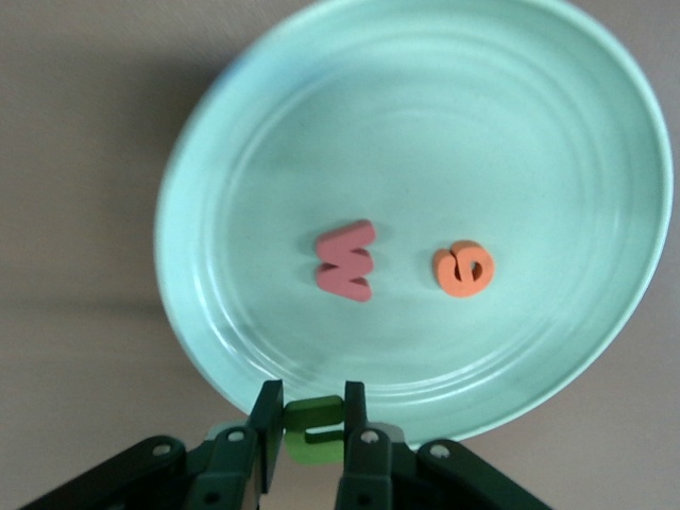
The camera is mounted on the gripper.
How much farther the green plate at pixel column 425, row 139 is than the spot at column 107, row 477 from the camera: 2.4 inches.
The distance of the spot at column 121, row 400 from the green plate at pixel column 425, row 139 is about 7.6 inches.
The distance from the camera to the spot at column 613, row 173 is 6.4 inches.
